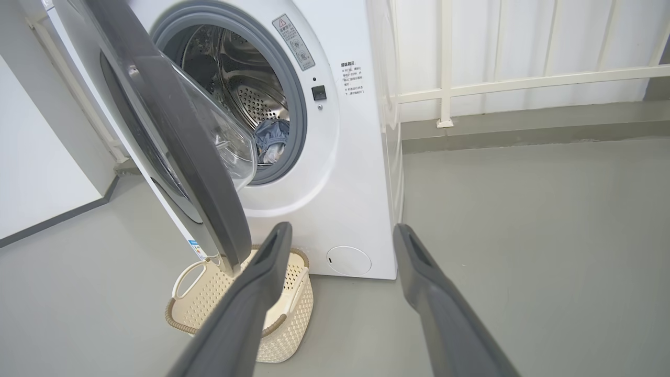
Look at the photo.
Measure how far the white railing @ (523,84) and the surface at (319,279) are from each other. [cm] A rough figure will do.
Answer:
106 cm
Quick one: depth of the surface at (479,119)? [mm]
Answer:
It's 1134 mm away.
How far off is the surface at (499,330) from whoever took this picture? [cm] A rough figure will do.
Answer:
46 cm.
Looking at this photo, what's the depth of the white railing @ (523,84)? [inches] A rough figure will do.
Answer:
It's about 39 in away.
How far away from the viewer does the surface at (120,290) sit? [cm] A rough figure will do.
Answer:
It's about 76 cm away.
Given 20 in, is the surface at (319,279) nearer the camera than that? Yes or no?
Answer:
No
